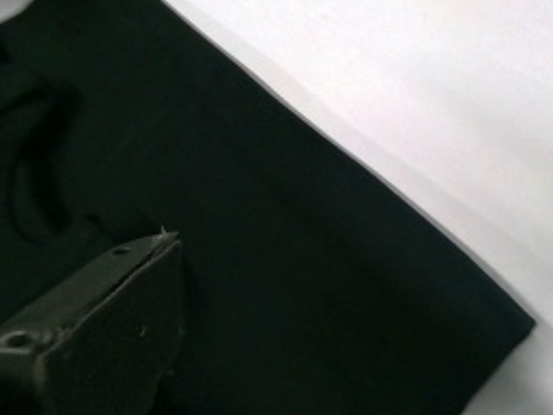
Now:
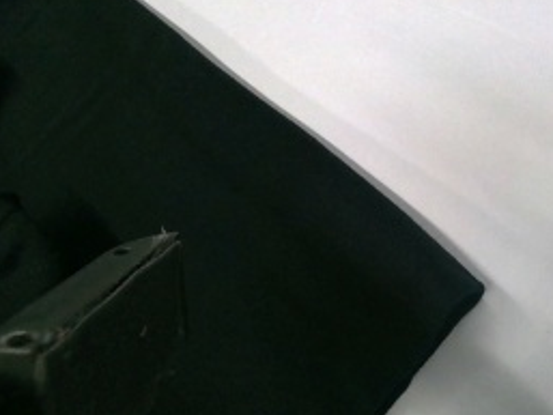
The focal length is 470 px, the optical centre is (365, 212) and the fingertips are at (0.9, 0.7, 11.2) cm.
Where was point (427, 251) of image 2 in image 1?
[484, 287]
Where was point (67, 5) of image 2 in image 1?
[133, 35]
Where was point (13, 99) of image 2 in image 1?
[82, 122]
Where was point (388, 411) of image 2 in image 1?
out of view
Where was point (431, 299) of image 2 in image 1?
[485, 329]
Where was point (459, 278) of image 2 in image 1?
[513, 313]
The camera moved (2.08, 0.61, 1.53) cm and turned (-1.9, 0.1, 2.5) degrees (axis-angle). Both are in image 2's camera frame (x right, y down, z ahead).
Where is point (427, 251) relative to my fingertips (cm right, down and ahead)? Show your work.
Same point in image 1: (484, 287)
Lens distortion: small
Without the rotation = (484, 287) rotated by (1.9, -0.1, -2.5) degrees = (485, 266)
Parallax in x = 485 − 427 = 58 px
Pixels from centre = 485 − 365 = 120 px
Depth = (focal length × move right − pixels from centre × move ahead) ÷ parallax = (470 × 2.08 − 120 × 1.53) ÷ 58 = (977.6 − 183.6) ÷ 58 = 794 ÷ 58 = 13.7 cm
Right of the camera = (x − centre x) × depth ÷ focal length = (427 − 365) × 13.7 ÷ 470 = 1.8 cm
Down from the camera = (y − centre y) × depth ÷ focal length = (251 − 212) × 13.7 ÷ 470 = 1.1 cm
From the fingertips = (right, down, depth) − fingertips = (1.8, 1.1, 13.7) − (0.9, 0.7, 11.2) = (0.9, 0.4, 2.5) cm
If I closed now, would that point be between the fingertips? no
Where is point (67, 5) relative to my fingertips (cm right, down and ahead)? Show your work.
Same point in image 1: (133, 35)
Lens distortion: small
Without the rotation = (133, 35) rotated by (1.9, -0.1, -2.5) degrees = (121, 27)
Parallax in x = 121 − 67 = 54 px
Pixels from centre = 121 − 365 = -244 px
Depth = (focal length × move right − pixels from centre × move ahead) ÷ parallax = (470 × 2.08 − (-244) × 1.53) ÷ 54 = (977.6 − (-373.32)) ÷ 54 = 1350.92 ÷ 54 = 25.0 cm
Right of the camera ≈ -16.0 cm
Down from the camera ≈ -11.2 cm
From the fingertips = (right, down, depth) − fingertips = (-16.0, -11.2, 25.0) − (0.9, 0.7, 11.2) = (-16.9, -11.9, 13.8) cm
If I closed now, would that point be between the fingertips? no
